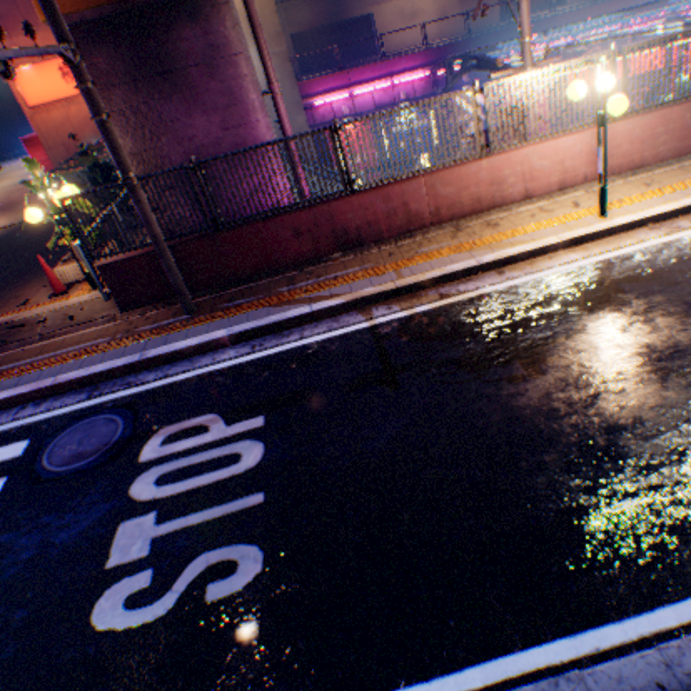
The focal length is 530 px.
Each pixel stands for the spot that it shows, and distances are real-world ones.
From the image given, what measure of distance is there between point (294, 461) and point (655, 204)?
7260 mm

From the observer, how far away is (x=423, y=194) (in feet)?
31.8

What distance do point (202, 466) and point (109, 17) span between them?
7937mm

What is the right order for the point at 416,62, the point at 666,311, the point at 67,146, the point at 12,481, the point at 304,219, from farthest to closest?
the point at 416,62 → the point at 67,146 → the point at 304,219 → the point at 12,481 → the point at 666,311

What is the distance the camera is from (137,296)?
33.1 ft

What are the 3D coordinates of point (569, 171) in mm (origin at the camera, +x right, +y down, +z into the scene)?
(4266, -3306, 9770)

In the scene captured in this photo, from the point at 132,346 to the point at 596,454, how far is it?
7196 millimetres

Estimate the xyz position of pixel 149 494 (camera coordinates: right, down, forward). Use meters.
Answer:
(-2.16, 1.66, 6.15)

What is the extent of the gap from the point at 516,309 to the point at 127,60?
803cm

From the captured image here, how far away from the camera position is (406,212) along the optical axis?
983 centimetres

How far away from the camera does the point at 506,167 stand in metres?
9.60

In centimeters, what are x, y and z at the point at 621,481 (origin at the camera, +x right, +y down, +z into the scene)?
(246, 120, 462)

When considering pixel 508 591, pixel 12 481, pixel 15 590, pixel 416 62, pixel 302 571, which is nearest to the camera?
pixel 508 591

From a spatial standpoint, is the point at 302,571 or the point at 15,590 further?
the point at 15,590

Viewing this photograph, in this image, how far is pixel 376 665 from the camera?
393 centimetres

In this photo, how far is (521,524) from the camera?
14.9 ft

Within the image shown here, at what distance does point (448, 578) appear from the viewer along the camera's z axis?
4329 mm

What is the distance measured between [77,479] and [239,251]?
188 inches

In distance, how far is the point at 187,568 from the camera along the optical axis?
5.14m

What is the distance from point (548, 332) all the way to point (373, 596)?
157 inches

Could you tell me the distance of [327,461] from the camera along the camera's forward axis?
19.1 feet

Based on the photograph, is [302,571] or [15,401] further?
[15,401]
